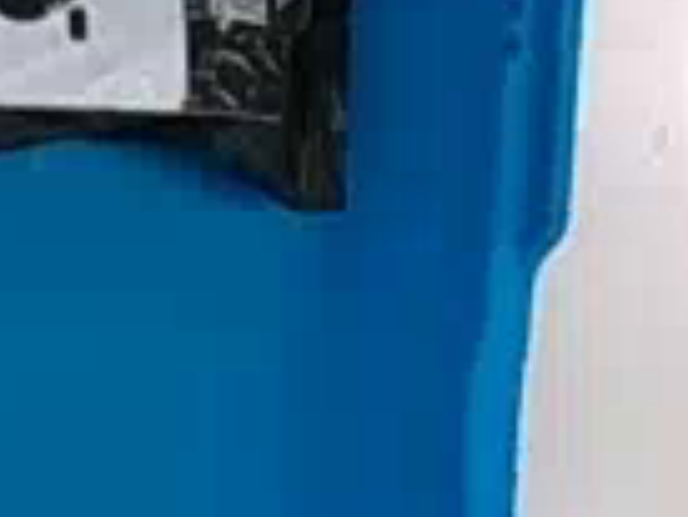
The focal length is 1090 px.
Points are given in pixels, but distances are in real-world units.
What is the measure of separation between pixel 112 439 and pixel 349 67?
111mm

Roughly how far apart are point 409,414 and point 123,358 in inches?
2.88

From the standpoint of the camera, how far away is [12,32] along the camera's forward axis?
0.216m

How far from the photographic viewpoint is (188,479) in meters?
0.289

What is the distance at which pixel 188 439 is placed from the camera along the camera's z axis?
11.30 inches

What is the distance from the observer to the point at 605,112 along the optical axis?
347mm

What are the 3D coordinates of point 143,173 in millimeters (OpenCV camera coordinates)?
(-50, -21, 271)

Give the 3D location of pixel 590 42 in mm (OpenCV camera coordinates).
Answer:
(77, -68, 340)

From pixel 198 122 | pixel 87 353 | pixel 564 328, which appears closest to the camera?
pixel 198 122

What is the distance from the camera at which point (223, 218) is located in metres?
0.284

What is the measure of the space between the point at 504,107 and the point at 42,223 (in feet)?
0.367

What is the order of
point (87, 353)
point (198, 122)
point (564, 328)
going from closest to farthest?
point (198, 122), point (87, 353), point (564, 328)

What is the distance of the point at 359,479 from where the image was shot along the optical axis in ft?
0.933

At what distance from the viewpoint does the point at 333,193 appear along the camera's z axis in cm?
26.5

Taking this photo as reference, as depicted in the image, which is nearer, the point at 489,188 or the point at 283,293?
the point at 489,188

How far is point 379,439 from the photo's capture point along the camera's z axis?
0.913 ft

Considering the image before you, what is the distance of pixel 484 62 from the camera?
24.5 centimetres

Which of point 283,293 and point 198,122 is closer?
point 198,122

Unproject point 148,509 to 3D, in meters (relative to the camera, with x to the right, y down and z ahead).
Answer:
(-0.051, 0.065, 0.284)

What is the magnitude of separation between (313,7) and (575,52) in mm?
61

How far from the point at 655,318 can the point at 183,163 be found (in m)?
0.181

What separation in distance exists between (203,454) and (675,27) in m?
0.207
